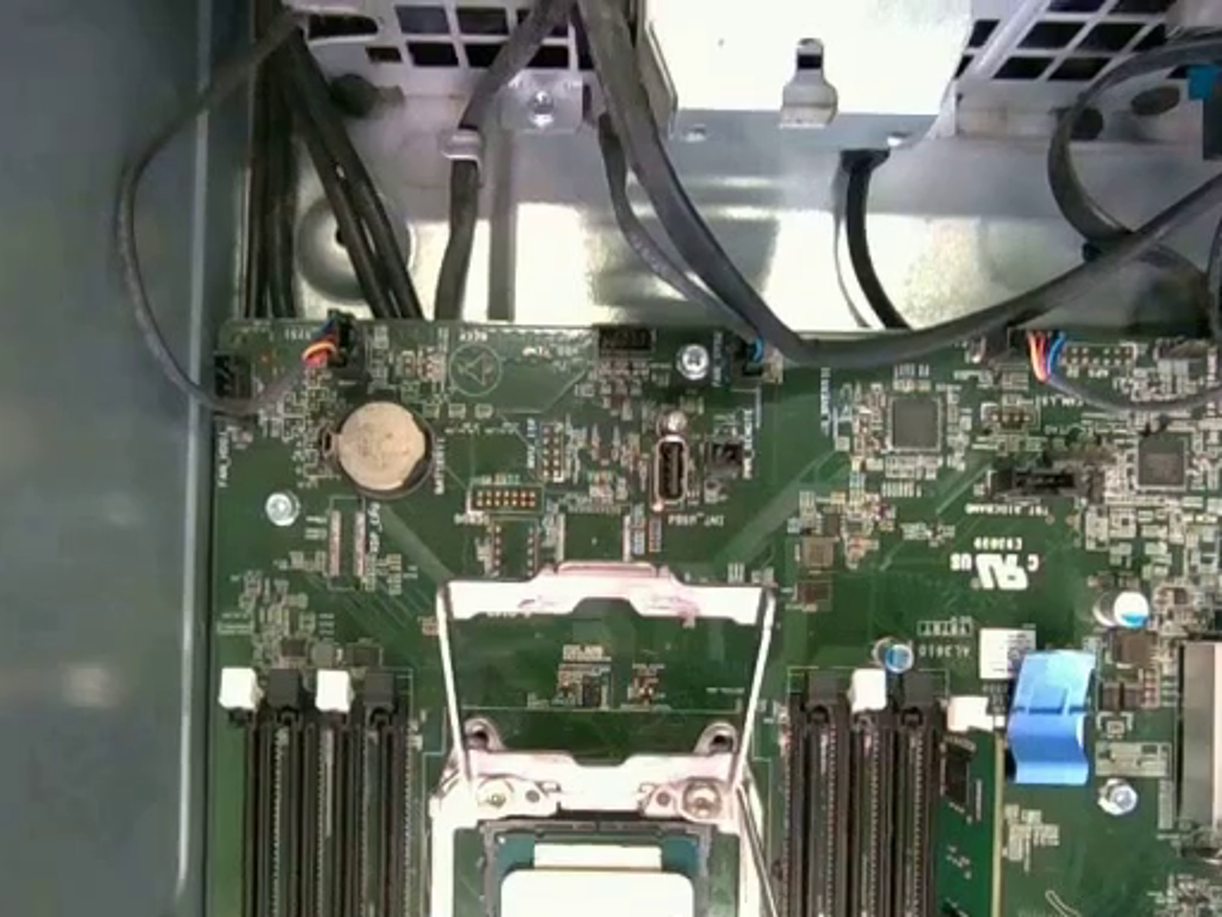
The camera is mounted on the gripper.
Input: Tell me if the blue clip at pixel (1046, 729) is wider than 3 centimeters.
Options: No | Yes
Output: No
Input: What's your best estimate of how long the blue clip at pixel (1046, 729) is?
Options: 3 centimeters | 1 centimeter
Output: 3 centimeters
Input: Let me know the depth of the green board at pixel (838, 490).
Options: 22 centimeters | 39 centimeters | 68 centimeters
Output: 22 centimeters
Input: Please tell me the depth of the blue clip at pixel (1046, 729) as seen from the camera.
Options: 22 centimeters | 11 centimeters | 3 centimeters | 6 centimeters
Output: 22 centimeters
